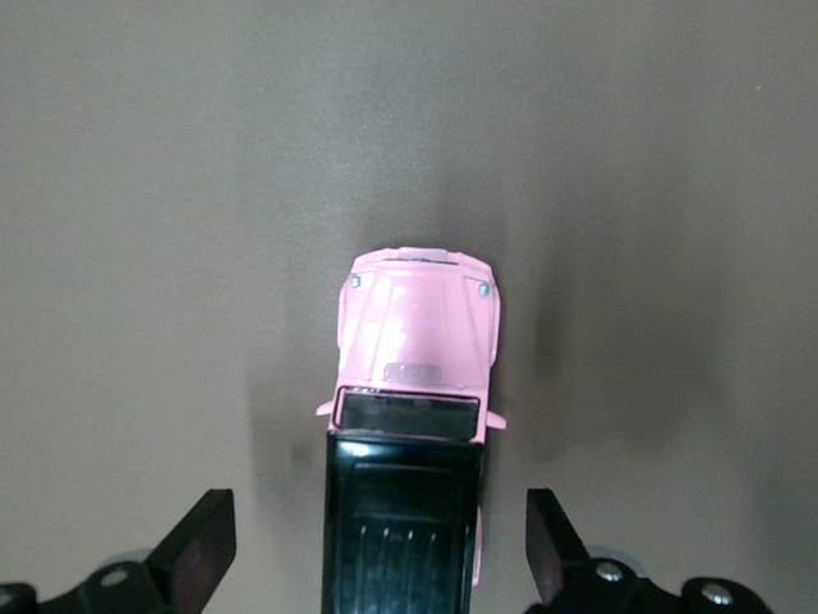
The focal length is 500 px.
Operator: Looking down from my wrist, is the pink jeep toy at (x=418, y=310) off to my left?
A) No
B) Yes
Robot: A
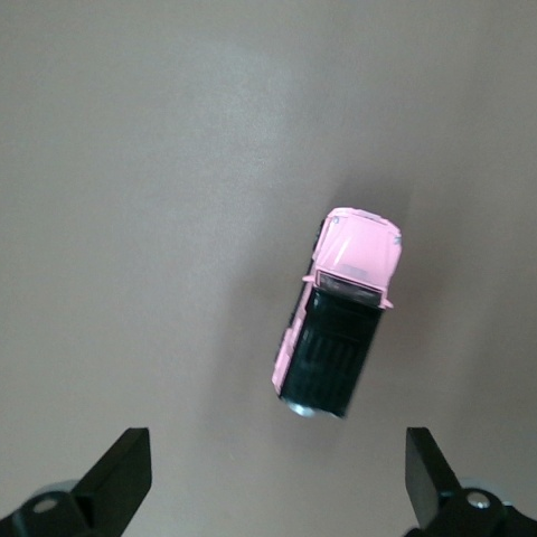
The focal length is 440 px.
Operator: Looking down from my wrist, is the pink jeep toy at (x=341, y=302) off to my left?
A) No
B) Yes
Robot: A
